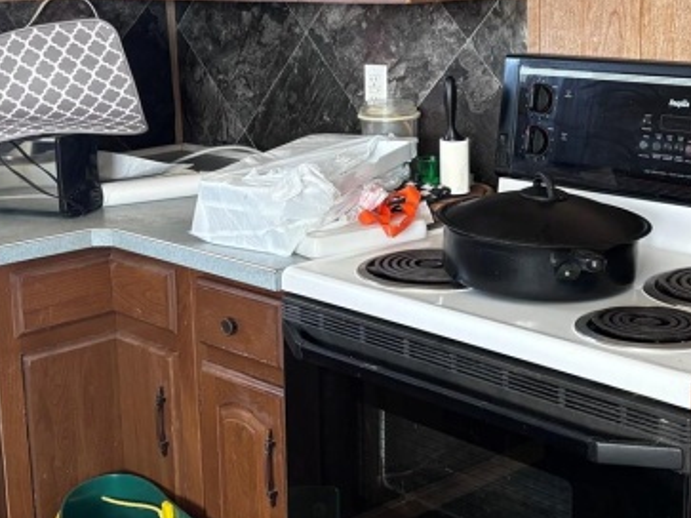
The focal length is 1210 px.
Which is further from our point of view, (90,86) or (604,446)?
(90,86)

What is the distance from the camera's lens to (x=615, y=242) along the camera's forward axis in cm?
173

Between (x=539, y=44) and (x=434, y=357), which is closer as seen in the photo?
(x=434, y=357)

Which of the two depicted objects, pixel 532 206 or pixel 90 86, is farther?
pixel 90 86

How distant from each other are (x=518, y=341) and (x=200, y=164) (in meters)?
1.34

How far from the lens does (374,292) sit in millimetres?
1862

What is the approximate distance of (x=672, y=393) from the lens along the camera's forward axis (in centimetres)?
147

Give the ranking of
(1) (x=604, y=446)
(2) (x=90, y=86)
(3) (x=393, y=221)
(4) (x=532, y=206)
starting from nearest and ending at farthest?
(1) (x=604, y=446)
(4) (x=532, y=206)
(3) (x=393, y=221)
(2) (x=90, y=86)

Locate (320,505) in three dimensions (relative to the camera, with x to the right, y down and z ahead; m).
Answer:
(-0.04, 0.41, 2.07)

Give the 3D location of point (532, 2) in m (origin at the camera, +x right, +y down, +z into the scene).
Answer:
(0.36, -0.49, 2.27)

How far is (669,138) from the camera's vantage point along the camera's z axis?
2.03 meters

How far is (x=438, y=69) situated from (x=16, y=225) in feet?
2.96

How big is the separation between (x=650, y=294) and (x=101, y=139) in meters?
1.63

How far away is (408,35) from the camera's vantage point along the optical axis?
8.21ft

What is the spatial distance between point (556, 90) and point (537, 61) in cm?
8

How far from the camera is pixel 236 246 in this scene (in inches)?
86.5

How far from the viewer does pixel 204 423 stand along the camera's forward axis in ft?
7.60

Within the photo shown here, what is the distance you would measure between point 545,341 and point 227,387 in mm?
798

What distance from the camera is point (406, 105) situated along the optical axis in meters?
2.52

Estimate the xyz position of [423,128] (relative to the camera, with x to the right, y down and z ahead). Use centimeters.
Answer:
(16, -27, 252)

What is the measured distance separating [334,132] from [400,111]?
10.9 inches

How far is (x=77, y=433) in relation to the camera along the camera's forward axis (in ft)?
8.06

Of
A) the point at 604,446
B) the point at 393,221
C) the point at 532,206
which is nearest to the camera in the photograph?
the point at 604,446
